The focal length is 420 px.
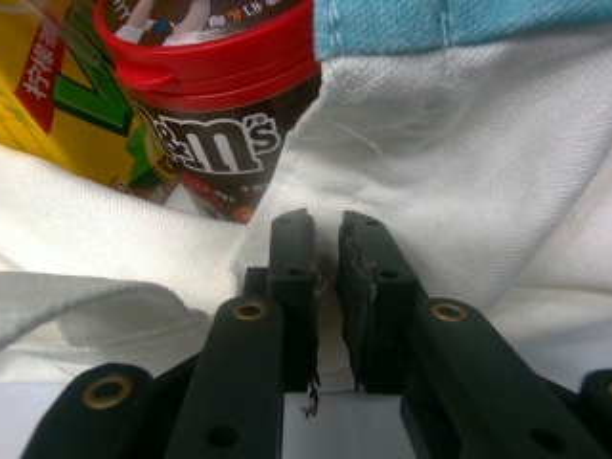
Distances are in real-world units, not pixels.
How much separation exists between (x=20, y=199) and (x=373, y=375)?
10.9 centimetres

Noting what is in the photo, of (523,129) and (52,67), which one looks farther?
(52,67)

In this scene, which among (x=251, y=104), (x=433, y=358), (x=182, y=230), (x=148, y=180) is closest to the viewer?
(x=433, y=358)

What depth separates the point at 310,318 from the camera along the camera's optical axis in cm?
7.4

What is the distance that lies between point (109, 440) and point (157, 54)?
0.071m

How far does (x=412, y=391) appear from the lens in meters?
0.071

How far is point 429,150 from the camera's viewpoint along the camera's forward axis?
0.295 ft

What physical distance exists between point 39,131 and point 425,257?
105 millimetres

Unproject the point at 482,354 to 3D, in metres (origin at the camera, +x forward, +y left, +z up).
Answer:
(0.060, -0.025, -0.018)

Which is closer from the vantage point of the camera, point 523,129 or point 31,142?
point 523,129

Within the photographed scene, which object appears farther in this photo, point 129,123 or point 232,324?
point 129,123

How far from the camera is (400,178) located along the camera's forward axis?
8.8 centimetres

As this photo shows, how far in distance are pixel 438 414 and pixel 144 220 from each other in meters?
0.087

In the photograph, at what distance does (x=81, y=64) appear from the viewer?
11.2 cm

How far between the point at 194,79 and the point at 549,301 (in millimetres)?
106

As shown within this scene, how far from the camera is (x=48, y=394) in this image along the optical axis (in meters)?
0.124

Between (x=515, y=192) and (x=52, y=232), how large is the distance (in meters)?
0.120

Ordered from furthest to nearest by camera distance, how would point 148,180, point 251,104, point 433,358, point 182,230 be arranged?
point 148,180
point 182,230
point 251,104
point 433,358

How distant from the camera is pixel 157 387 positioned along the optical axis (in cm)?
6.0

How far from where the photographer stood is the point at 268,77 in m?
0.089

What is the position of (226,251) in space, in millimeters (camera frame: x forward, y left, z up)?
(102, 20, -5)

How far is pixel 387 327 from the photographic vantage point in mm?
74

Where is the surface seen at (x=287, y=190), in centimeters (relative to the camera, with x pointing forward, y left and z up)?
(9.1, 0.4, 0.9)
